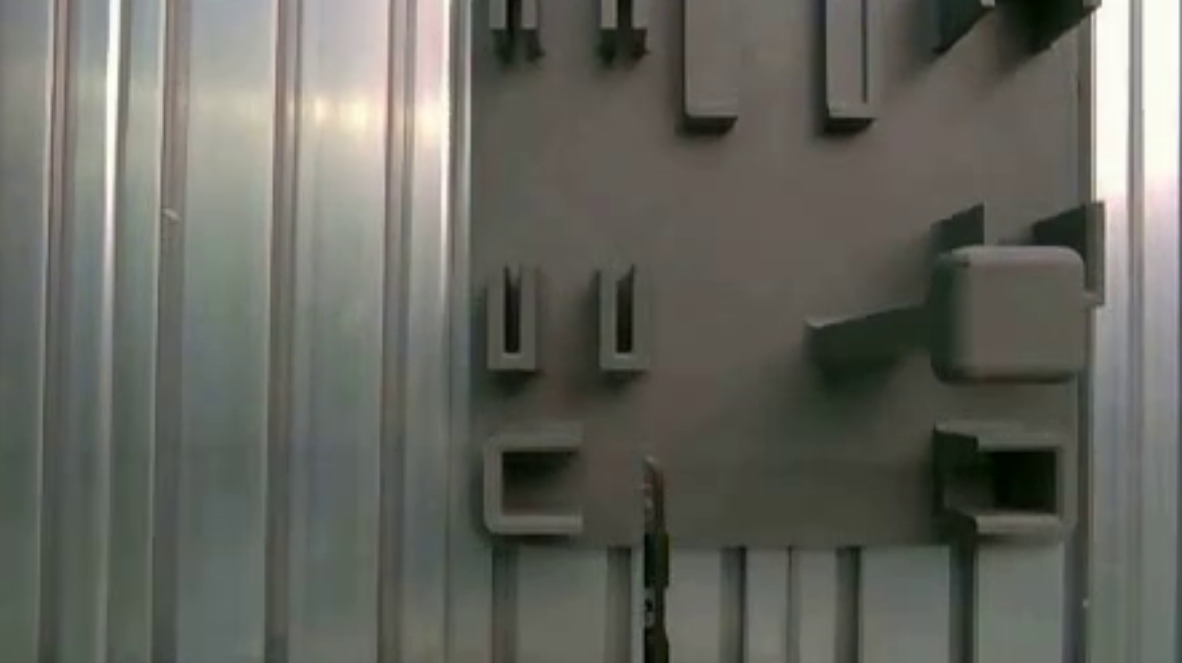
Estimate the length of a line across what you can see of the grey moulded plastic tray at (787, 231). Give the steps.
Real span ~ 19.9 cm
Edge pixels: (471, 225), (1097, 225)
Span in pixels = 1097 - 471 = 626 px
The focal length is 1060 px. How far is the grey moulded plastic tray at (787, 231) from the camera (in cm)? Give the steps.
Depth = focal length * real span / span in pixels = 1060 * 19.9 / 626 = 33.7 cm
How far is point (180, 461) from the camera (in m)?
0.366
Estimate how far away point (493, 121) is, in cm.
36.0
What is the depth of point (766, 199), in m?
0.359
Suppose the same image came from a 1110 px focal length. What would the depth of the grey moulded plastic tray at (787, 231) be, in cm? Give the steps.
Depth = focal length * real span / span in pixels = 1110 * 19.9 / 626 = 35.3 cm
